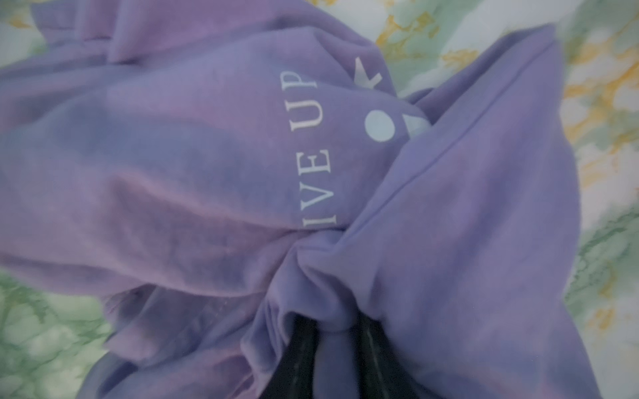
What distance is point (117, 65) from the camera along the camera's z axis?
0.085m

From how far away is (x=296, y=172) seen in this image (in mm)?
78

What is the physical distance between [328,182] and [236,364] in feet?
0.272

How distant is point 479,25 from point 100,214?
17.8cm

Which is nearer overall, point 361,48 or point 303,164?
point 303,164

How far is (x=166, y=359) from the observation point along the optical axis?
0.095m

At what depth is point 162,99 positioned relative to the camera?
73 millimetres

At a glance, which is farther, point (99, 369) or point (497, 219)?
point (99, 369)

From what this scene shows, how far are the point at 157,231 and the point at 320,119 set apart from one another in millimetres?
65

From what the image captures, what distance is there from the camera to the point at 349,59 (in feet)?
0.330

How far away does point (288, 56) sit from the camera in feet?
0.262

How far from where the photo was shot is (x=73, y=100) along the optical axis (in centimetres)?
7.4

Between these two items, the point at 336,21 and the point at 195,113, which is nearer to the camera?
the point at 195,113

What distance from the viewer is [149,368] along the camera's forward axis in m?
0.095

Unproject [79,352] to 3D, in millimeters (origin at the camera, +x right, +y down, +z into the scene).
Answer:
(-150, 87, 131)

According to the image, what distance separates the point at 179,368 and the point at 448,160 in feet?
0.422

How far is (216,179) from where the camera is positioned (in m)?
0.073

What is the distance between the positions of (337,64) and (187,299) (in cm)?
11.5

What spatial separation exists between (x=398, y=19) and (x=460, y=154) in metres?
0.086

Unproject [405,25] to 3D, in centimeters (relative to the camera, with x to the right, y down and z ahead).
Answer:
(3.6, -8.2, 11.6)

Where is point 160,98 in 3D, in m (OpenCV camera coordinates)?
(-0.058, -0.029, 0.073)
